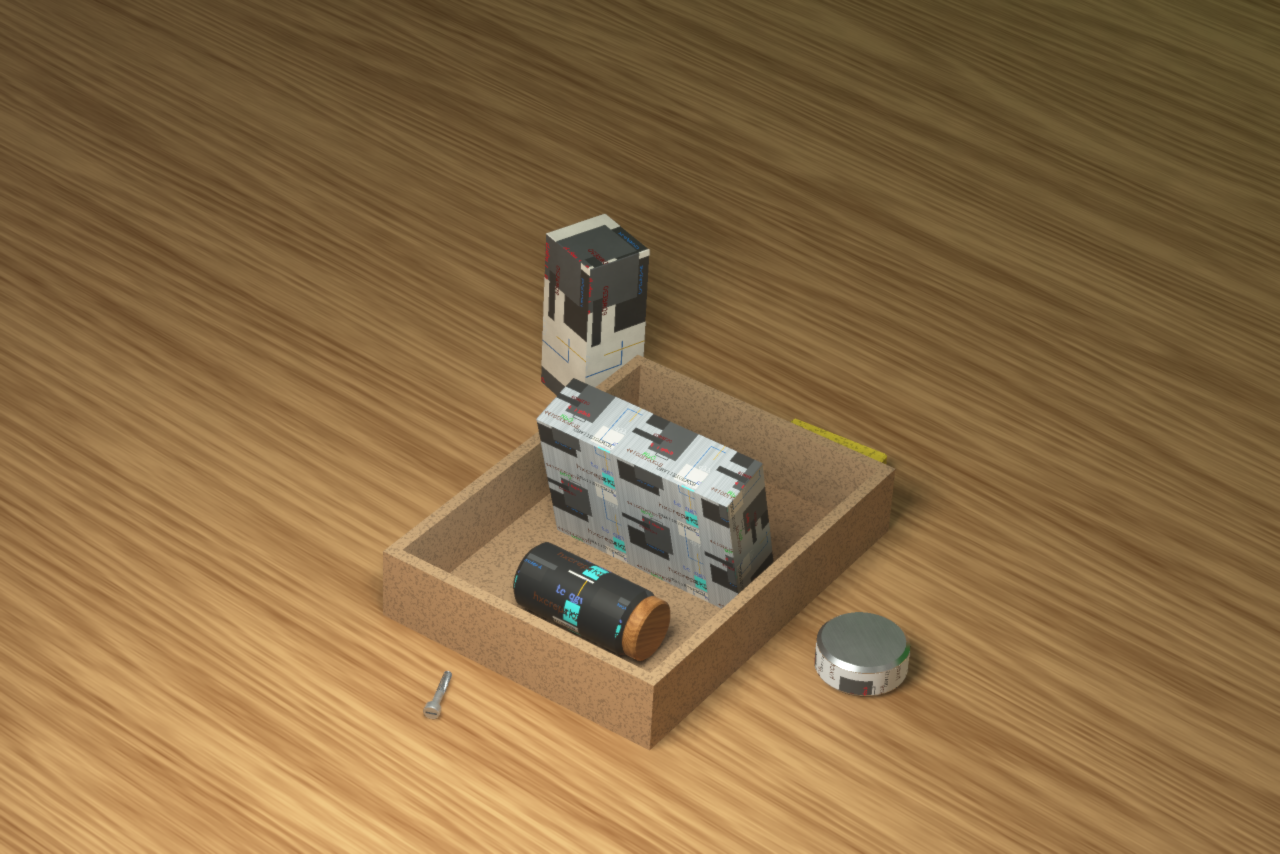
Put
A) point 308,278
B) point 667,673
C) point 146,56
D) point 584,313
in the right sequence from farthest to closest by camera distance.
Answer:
point 146,56 > point 308,278 > point 584,313 > point 667,673

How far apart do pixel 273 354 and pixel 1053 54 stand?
110.9cm

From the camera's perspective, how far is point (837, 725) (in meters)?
2.878

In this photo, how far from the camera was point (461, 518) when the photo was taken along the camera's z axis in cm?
300.1

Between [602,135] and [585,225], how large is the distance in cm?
50.6

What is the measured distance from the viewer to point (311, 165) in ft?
11.799

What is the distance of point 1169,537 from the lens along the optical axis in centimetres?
312.1

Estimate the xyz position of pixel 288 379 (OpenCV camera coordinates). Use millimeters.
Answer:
(-355, -48, 3265)

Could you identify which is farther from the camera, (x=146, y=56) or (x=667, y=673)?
(x=146, y=56)

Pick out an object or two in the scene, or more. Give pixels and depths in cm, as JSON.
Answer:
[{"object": "box", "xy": [655, 494], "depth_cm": 292.9}]

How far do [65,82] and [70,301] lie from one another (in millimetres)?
451

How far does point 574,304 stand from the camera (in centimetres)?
317.3

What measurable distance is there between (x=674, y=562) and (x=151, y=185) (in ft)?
2.908

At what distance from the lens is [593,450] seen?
115.79 inches

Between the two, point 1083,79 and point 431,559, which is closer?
point 431,559

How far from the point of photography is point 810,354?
3344 mm

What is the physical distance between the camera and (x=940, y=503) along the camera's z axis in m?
3.148

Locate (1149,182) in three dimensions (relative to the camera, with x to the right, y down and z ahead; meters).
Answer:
(0.576, -0.276, 3.649)
